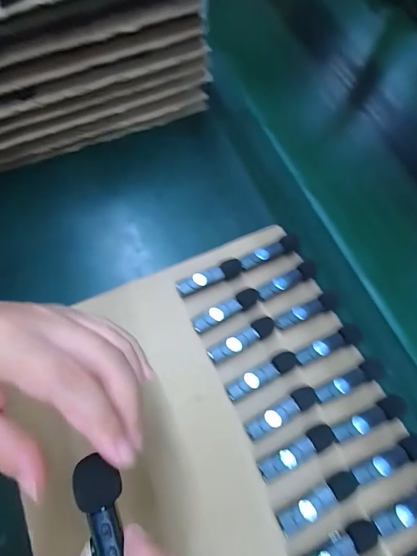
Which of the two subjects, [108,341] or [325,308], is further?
[325,308]

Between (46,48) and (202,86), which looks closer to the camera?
(46,48)

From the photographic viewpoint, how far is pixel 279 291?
0.308 metres

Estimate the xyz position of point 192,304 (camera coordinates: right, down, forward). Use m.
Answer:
(-0.015, 0.025, 0.308)

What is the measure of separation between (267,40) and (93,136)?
0.950 meters

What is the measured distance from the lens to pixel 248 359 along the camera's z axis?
0.292 meters

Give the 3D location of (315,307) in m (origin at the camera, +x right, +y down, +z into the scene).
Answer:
(0.098, 0.027, 0.303)

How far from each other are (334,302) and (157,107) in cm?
31.2

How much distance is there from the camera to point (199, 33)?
35.4cm

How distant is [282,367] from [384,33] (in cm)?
67.5

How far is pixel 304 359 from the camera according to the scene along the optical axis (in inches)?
11.31

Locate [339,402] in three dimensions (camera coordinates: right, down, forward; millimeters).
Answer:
(110, 105, 276)

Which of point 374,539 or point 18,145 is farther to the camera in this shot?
point 18,145

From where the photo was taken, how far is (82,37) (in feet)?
1.032

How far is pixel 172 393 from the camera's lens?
10.92 inches

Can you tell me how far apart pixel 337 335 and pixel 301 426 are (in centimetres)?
8.5

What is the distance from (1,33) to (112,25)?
0.097 metres

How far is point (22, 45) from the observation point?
0.985ft

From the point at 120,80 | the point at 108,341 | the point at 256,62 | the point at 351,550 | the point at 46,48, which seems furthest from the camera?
the point at 256,62

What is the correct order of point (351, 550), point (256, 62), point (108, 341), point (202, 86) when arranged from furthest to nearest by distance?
point (256, 62) > point (202, 86) > point (351, 550) > point (108, 341)

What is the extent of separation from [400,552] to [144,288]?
11.11 inches

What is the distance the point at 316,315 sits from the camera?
0.992 feet

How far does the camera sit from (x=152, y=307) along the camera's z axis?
0.307m
